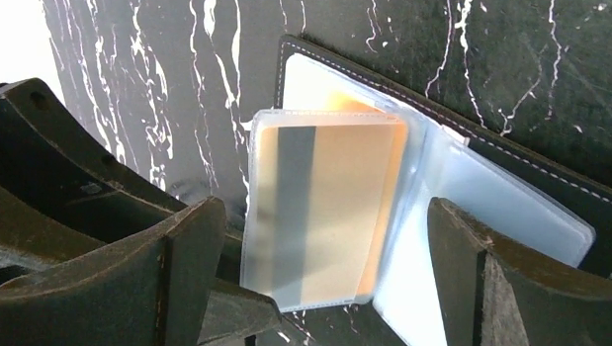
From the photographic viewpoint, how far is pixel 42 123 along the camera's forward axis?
0.155m

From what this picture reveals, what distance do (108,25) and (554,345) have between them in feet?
1.277

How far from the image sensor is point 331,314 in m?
0.248

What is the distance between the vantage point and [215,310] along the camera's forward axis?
15.3 centimetres

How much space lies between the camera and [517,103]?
12.8 cm

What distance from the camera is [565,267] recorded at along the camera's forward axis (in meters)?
0.078

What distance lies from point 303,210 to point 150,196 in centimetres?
5.8

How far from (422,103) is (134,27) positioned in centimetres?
25.3

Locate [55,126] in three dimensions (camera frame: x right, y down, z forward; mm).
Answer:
(-88, -17, 160)

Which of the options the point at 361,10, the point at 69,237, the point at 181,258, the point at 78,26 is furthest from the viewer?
the point at 78,26

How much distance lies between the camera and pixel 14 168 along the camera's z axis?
0.159 meters

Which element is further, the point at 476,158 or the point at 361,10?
the point at 361,10

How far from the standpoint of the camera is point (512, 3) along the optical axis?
0.393 feet

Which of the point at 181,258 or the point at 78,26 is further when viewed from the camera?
the point at 78,26

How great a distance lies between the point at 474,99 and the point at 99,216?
141 millimetres

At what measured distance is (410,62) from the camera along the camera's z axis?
153mm

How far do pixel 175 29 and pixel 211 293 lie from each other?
19.2 centimetres

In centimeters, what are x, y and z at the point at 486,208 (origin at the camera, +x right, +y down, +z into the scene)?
(6.0, 1.2, 13.8)

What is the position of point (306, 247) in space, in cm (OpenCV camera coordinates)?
(0.0, 2.9, 17.0)

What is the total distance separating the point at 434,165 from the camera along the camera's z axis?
0.151 meters

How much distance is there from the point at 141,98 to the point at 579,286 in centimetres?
34.8

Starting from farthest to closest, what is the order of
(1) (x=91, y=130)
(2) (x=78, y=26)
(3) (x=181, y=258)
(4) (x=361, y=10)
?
(1) (x=91, y=130), (2) (x=78, y=26), (4) (x=361, y=10), (3) (x=181, y=258)

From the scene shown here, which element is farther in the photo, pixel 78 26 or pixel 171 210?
pixel 78 26
